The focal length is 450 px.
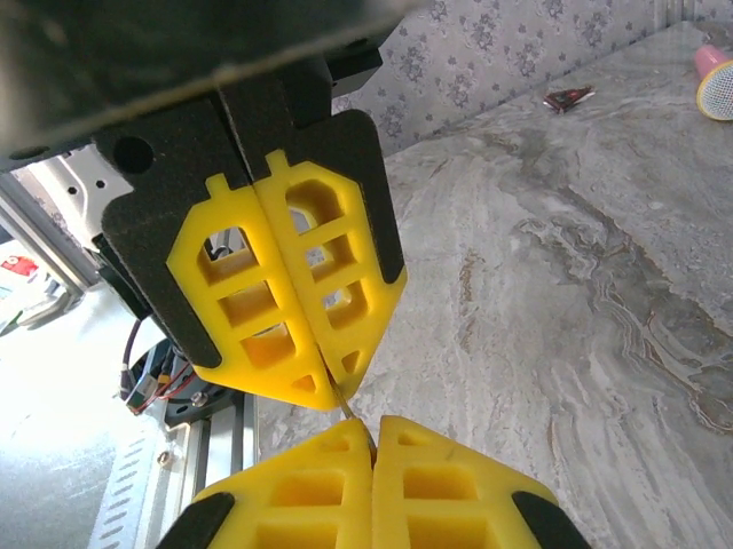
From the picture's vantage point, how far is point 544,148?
51.0 cm

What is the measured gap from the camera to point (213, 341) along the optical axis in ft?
0.257

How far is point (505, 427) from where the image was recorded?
0.867 ft

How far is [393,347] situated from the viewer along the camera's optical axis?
0.352 metres

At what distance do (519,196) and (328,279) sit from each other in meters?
0.406

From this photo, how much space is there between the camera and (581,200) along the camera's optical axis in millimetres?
407

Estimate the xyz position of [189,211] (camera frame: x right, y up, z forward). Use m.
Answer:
(-0.028, 0.010, 0.069)

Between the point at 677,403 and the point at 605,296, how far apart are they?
3.59 inches

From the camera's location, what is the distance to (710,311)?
272 millimetres

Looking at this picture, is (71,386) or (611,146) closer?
(611,146)

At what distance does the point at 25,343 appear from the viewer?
63.3cm

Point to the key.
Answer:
(347, 412)

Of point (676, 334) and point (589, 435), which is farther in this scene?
point (676, 334)

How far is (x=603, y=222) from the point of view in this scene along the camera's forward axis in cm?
37.3

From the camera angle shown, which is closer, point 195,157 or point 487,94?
point 195,157

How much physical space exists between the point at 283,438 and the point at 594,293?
246 millimetres

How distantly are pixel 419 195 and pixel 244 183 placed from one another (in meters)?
0.475

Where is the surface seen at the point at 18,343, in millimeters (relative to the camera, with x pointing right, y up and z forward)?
(-509, -101, 643)
